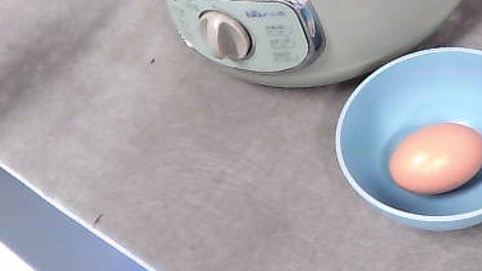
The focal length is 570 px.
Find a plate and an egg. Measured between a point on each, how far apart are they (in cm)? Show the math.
Plate: pixel (375, 175), depth ≈ 37.8 cm
Egg: pixel (437, 157), depth ≈ 35.2 cm
Gap across the image ≈ 3.3 cm
Depth gap = 37.8 − 35.2 = 2.6 cm
Straight-line distance = √(gap across the image² + depth gap²) = √(3.3² + 2.6²) = 4.2 cm
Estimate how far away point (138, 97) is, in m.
0.50
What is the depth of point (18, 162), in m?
0.51
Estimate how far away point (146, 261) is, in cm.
43.0
